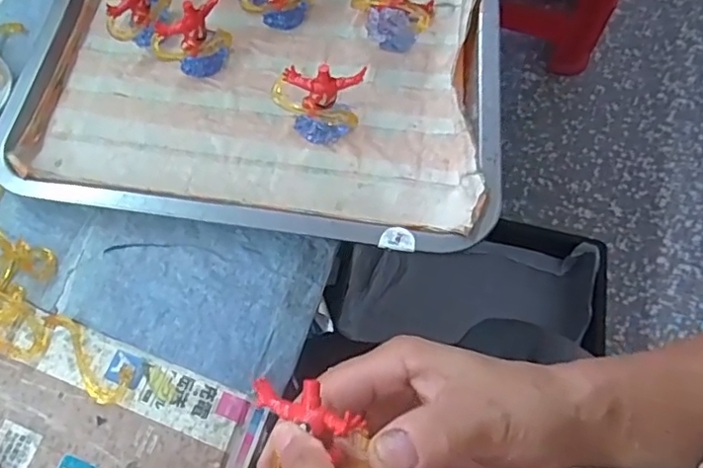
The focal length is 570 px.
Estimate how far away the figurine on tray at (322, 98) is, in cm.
35.6
